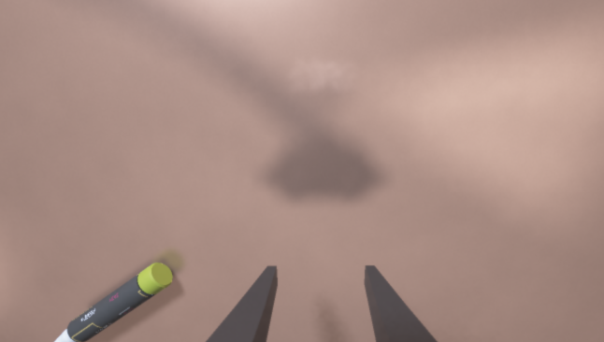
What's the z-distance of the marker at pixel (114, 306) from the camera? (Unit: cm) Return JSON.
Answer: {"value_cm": 19.1}
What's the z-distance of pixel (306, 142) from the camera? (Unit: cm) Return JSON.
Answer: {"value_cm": 17.5}
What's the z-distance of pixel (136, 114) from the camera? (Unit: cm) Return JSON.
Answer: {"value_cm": 17.9}
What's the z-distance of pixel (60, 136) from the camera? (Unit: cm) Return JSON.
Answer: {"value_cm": 18.6}
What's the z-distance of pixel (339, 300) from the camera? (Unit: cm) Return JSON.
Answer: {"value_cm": 19.9}
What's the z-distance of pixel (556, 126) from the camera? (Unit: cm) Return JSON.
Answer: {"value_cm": 16.1}
